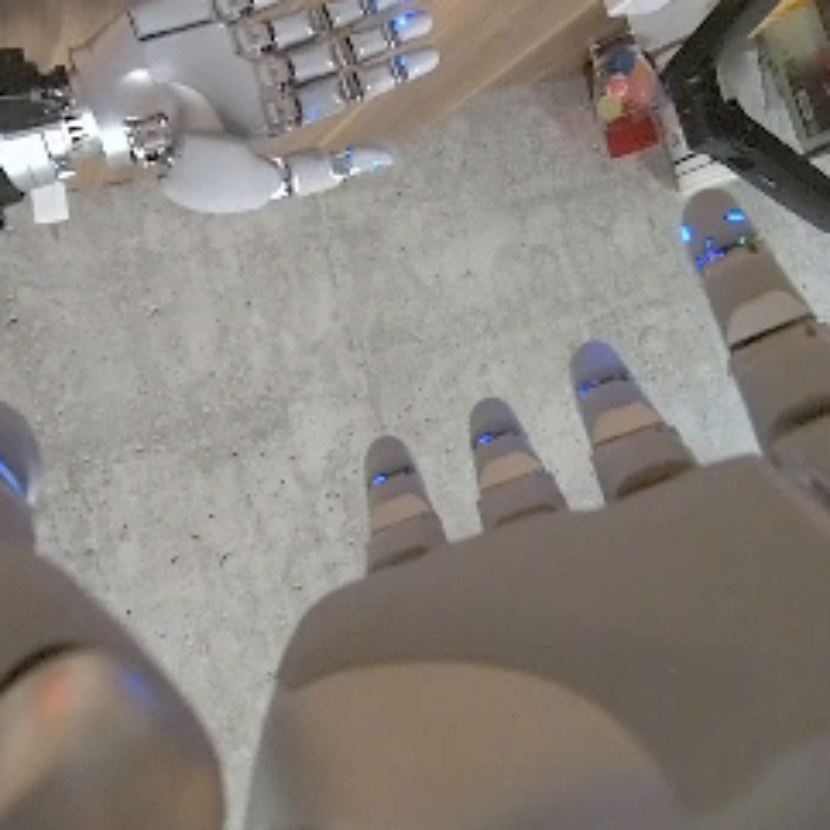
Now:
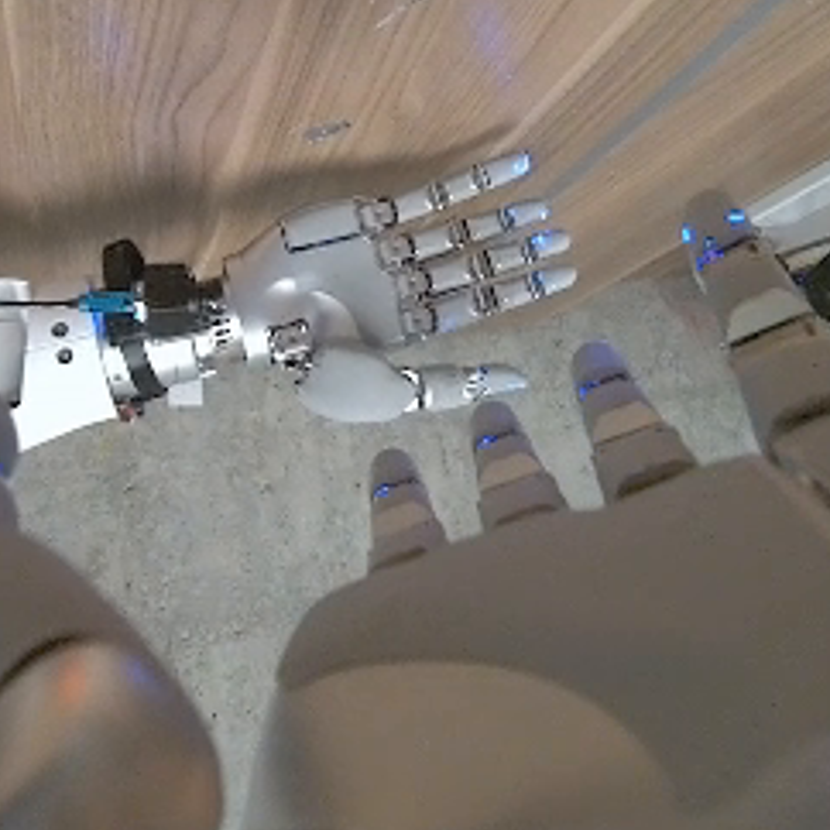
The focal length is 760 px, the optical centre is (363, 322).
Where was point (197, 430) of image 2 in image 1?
[77, 259]
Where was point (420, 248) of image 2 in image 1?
[279, 35]
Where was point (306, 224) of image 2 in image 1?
[155, 10]
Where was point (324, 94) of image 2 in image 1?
out of view
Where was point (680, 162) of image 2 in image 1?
out of view
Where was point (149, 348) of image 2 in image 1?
out of view
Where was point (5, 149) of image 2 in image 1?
out of view
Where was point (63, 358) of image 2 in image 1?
out of view
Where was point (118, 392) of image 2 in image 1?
out of view
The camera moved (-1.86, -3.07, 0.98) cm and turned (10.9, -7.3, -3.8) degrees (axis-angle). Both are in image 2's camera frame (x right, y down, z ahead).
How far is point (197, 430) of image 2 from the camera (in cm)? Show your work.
Match in image 1: (77, 259)
Lens distortion: small, but non-square pixels can throw off triangulation
Depth ≈ 85.0 cm
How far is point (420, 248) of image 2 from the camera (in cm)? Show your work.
Match in image 1: (279, 35)
Lens distortion: small, but non-square pixels can throw off triangulation
Depth ≈ 48.5 cm
